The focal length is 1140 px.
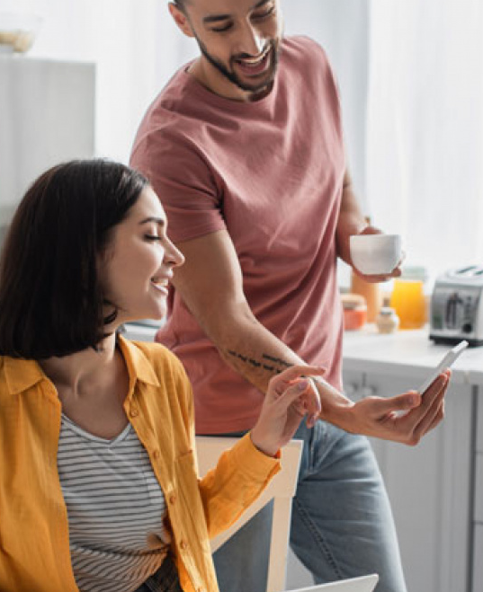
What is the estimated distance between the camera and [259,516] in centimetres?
183

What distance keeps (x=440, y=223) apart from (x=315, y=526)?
1.42 m

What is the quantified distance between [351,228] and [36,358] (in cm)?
75

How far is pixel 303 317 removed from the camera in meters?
1.94

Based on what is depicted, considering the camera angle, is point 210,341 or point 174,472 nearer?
point 174,472

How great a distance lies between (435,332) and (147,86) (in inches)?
51.5

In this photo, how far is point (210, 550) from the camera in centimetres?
166

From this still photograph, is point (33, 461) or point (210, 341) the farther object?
point (210, 341)

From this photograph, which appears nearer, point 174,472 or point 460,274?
point 174,472

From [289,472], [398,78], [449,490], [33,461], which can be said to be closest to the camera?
[33,461]

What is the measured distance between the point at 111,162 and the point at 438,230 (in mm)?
1751

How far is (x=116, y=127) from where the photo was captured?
366 cm

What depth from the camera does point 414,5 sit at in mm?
3125

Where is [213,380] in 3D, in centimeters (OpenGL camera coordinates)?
(-5, -14, -192)

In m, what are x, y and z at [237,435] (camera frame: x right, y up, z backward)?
(-0.01, -0.24, -1.92)

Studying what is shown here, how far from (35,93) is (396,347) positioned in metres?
1.23

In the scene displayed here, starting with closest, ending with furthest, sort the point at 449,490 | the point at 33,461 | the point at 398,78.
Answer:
the point at 33,461, the point at 449,490, the point at 398,78

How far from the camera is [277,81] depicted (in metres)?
2.02

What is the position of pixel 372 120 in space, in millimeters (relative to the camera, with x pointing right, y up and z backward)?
(371, 496, -3238)

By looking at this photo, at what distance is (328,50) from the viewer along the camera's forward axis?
3276 millimetres

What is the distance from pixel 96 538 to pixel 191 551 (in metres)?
0.14

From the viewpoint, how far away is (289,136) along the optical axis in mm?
1975

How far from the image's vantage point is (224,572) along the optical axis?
1.86 meters
